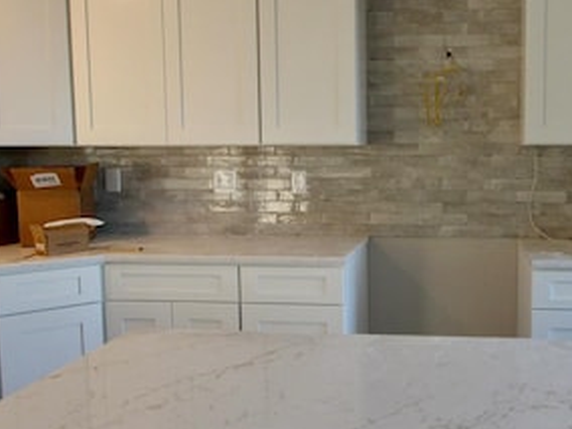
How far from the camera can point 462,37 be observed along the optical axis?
250 centimetres

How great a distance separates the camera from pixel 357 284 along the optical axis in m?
2.52

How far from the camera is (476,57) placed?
2.49m

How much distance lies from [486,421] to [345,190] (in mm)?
2007

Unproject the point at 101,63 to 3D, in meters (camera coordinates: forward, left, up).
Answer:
(2.77, 0.79, 0.69)

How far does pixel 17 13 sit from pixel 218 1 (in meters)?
0.87

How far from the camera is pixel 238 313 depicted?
7.94 feet

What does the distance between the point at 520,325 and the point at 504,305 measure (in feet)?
0.69

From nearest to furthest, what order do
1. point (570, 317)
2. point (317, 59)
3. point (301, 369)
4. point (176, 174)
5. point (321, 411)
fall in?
point (321, 411)
point (301, 369)
point (570, 317)
point (317, 59)
point (176, 174)

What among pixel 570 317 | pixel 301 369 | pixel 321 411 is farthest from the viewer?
pixel 570 317

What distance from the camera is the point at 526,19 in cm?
213

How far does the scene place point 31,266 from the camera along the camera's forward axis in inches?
98.5

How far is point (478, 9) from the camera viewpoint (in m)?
2.46

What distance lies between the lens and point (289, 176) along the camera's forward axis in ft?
9.34

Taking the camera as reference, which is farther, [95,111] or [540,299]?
[95,111]

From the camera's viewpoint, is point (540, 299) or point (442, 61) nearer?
point (540, 299)

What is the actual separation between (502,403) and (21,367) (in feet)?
7.12

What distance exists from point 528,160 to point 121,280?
1.90 m

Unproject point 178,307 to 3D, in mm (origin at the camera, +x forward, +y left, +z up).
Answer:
(2493, 414, -385)

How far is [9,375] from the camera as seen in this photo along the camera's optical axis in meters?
2.51

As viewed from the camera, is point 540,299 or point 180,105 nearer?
point 540,299

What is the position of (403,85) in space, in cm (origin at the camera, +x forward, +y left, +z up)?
(261, -58, 63)

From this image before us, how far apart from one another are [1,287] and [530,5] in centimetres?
240
